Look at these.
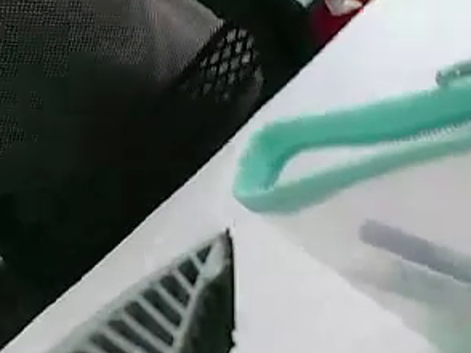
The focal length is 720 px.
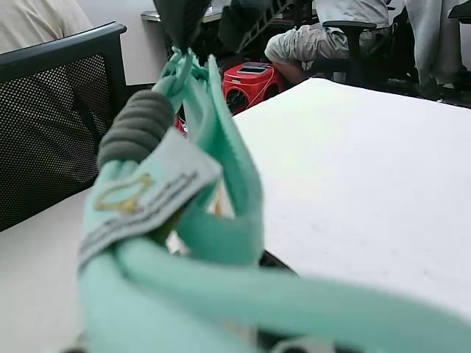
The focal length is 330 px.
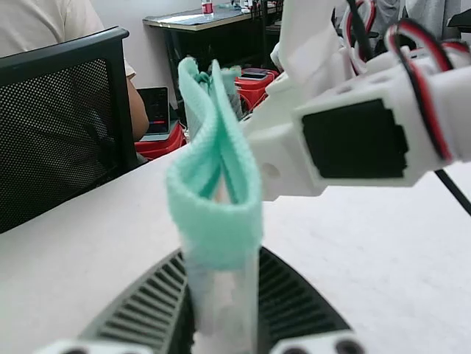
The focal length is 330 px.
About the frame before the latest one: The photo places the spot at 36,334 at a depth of 275 mm.
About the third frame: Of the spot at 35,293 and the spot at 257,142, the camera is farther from the spot at 35,293.
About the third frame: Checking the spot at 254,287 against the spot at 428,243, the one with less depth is the spot at 254,287.
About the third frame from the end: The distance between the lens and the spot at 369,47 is 580 mm.
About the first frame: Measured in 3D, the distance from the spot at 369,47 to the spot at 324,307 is 234 mm.
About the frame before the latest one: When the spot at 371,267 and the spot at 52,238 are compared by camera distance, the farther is the spot at 52,238.
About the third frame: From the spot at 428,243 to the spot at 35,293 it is 378 mm.
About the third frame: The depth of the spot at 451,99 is 96 mm.
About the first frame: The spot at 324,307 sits 448 mm from the camera.
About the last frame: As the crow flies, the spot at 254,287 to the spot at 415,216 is 308 mm.
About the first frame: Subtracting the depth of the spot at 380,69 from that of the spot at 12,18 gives 191 mm.
